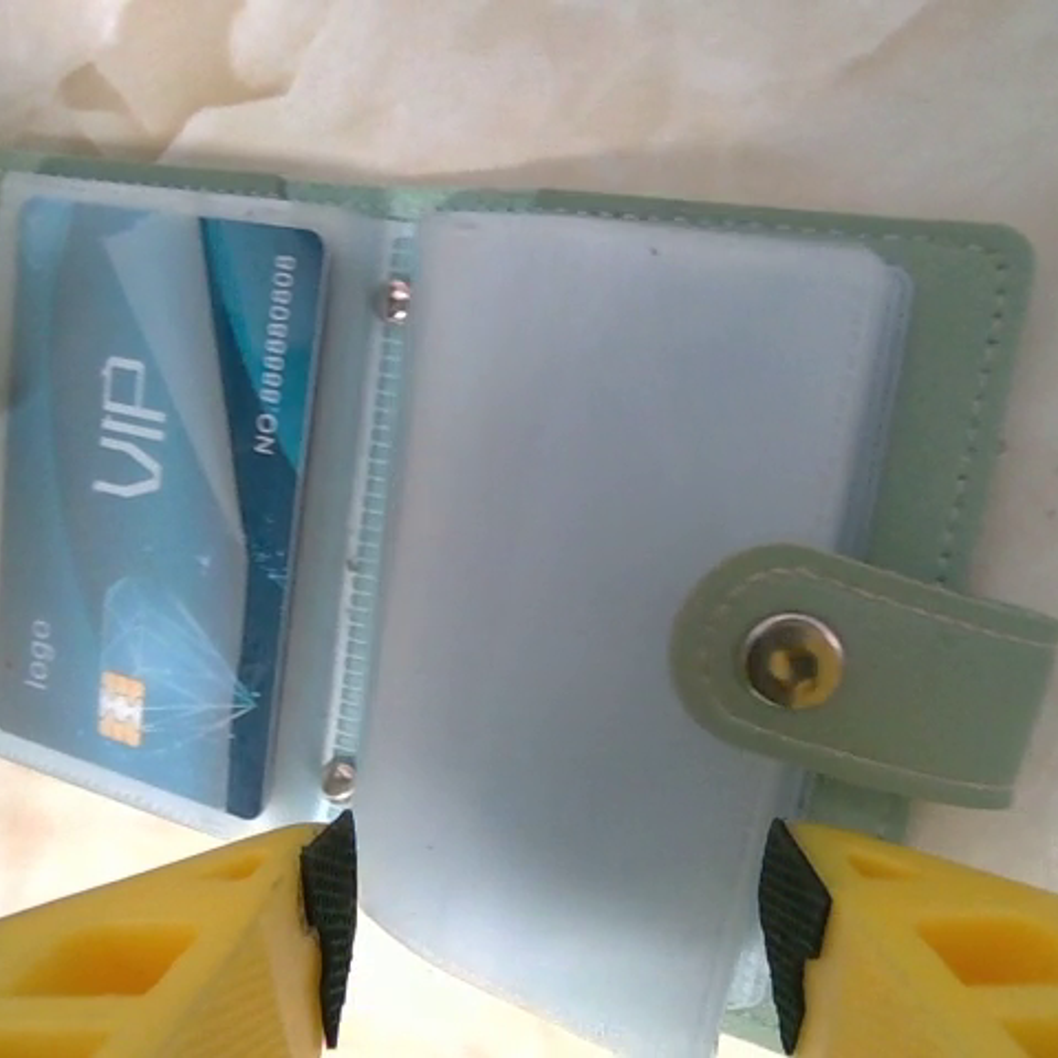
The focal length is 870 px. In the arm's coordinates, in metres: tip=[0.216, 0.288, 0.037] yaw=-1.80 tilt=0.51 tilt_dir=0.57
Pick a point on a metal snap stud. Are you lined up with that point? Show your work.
Metal snap stud: at (794, 651)
Spot straight below the gripper: (594, 820)
Offset right in the picture ≈ 0.023 m
Offset up in the picture ≈ 0.023 m
Picture right, in the arm's axes = (cos(yaw), sin(yaw)) = (cos(-1.80), sin(-1.80)) = (-0.227, -0.974)
Picture up, in the arm's axes = (-sin(yaw), cos(yaw)) = (0.974, -0.227)
Move = offset right × picture right + offset up × picture up = 0.023 × (-0.227, -0.974) + 0.023 × (0.974, -0.227) = (0.017, -0.028) m
New position = tip + move = (0.216, 0.288) + (0.017, -0.028) = (0.233, 0.260) m
Distance to move = √(0.017² + (-0.028)²) = 0.033 m
Lined up (within 0.02 m)? 0.033 ≥ 0.02, so no
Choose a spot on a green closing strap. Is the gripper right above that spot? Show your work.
Green closing strap: at (931, 710)
Spot straight below the gripper: (594, 820)
Offset right in the picture ≈ 0.037 m
Offset up in the picture ≈ 0.016 m
Picture right, in the arm's axes = (cos(yaw), sin(yaw)) = (cos(-1.80), sin(-1.80)) = (-0.227, -0.974)
Picture up, in the arm's axes = (-sin(yaw), cos(yaw)) = (0.974, -0.227)
Move = offset right × picture right + offset up × picture up = 0.037 × (-0.227, -0.974) + 0.016 × (0.974, -0.227) = (0.007, -0.040) m
New position = tip + move = (0.216, 0.288) + (0.007, -0.040) = (0.223, 0.248) m
Distance to move = √(0.007² + (-0.040)²) = 0.041 m
Lined up (within 0.02 m)? 0.041 ≥ 0.02, so no
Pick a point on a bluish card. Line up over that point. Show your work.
Bluish card: at (166, 329)
Spot straight below the gripper: (594, 820)
Offset right in the picture ≈ -0.065 m
Offset up in the picture ≈ 0.062 m
Picture right, in the arm's axes = (cos(yaw), sin(yaw)) = (cos(-1.80), sin(-1.80)) = (-0.227, -0.974)
Picture up, in the arm's axes = (-sin(yaw), cos(yaw)) = (0.974, -0.227)
Move = offset right × picture right + offset up × picture up = -0.065 × (-0.227, -0.974) + 0.062 × (0.974, -0.227) = (0.075, 0.049) m
New position = tip + move = (0.216, 0.288) + (0.075, 0.049) = (0.291, 0.337) m
Distance to move = √(0.075² + 0.049²) = 0.090 m
Lined up before moving (within 0.02 m)? 0.090 ≥ 0.02, so no
